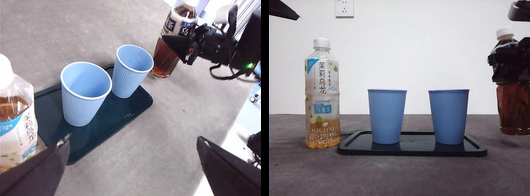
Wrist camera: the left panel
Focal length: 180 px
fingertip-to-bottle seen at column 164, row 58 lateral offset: Right: 3 inches
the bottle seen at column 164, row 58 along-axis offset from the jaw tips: 15 inches
